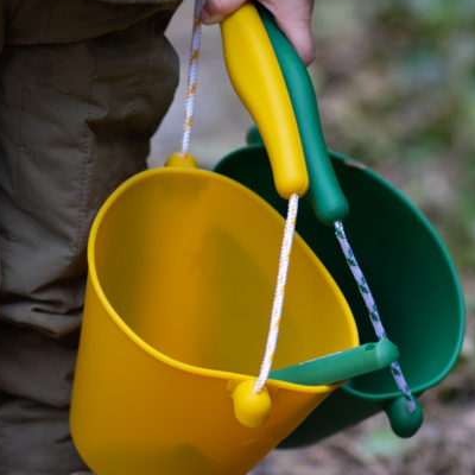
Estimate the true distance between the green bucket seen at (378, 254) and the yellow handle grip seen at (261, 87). Roughly 174 millimeters in a straight line.
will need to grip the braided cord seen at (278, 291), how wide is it Close to 5 millimeters.
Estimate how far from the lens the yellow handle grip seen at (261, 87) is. About 701 millimeters from the camera.
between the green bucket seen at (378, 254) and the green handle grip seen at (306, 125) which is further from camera Looks like the green bucket.
